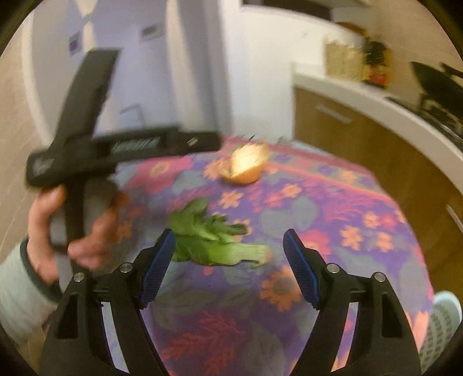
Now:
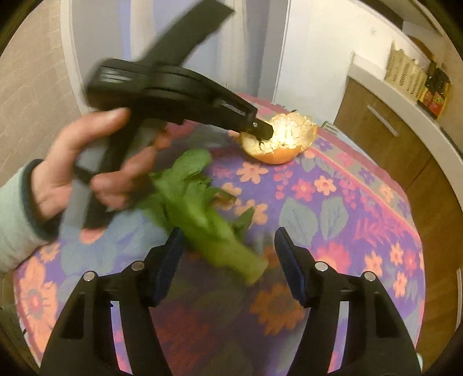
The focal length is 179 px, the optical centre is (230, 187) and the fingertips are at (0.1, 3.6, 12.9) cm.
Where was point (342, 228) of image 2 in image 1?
[314, 217]
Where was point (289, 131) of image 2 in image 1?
[249, 160]
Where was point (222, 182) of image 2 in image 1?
[211, 213]
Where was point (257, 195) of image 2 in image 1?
[239, 215]
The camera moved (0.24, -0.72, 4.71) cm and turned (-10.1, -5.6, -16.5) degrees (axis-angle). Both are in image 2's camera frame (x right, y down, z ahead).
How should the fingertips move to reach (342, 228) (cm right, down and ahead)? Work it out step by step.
Same point in image 1: (314, 217)
Lens distortion: too large to triangulate
Depth by eye ≈ 14.2 cm
Right of the camera ≈ 10.6 cm
Down from the camera ≈ 3.9 cm
From the fingertips = (right, down, depth) - fingertips = (10.6, 3.9, 14.2) - (0.1, 3.6, 12.9) = (10.5, 0.3, 1.3) cm
Would the fingertips close on that exact spot? no
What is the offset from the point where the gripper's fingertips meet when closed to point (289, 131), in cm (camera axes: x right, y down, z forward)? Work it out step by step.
Same point in image 1: (249, 160)
Lens distortion: small
Corrected for the turn = (249, 160) rotated by (10.1, 5.6, 16.5) degrees = (280, 136)
Shift in x = 280 - 289 = -9 px, too small to triangulate
Depth by eye ≈ 18.1 cm
Right of the camera ≈ 6.4 cm
Down from the camera ≈ -6.2 cm
From the fingertips = (right, down, depth) - fingertips = (6.4, -6.2, 18.1) - (0.1, 3.6, 12.9) = (6.3, -9.8, 5.2) cm
Would the fingertips close on that exact spot? no
